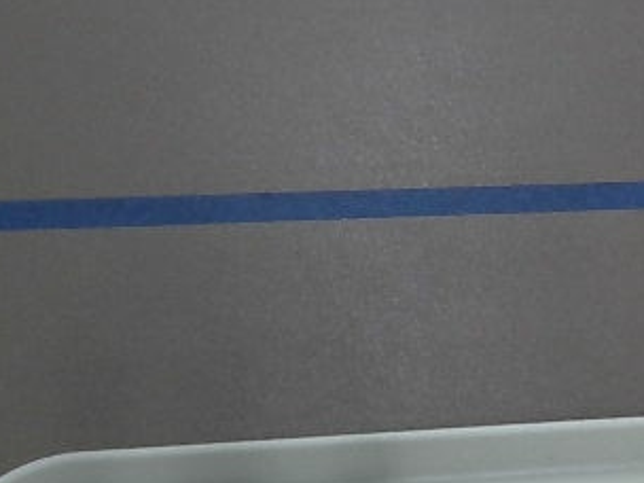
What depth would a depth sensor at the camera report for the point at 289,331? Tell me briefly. The depth is 274 mm.
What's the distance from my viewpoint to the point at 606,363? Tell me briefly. Estimated at 264 mm.
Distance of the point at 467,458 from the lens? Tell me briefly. That's 245 mm.
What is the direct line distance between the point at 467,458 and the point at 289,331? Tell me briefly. About 62 mm apart.
